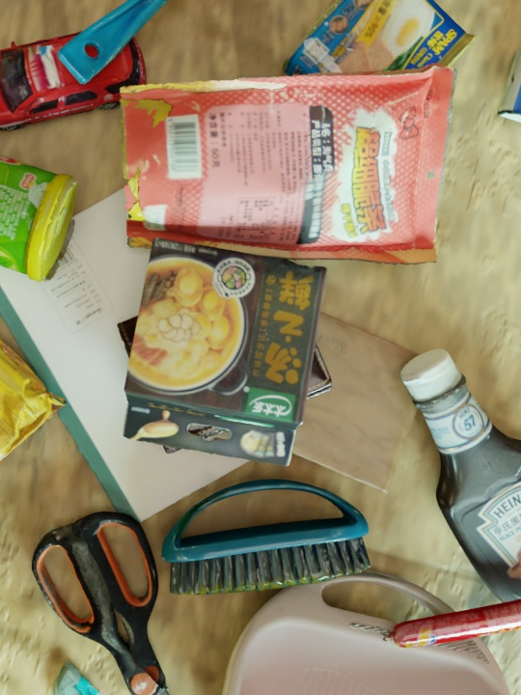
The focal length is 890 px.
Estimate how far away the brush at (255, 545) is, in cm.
60.9
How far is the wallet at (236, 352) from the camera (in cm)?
59.7
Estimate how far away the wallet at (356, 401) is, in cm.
61.6
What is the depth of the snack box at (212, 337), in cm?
56.6
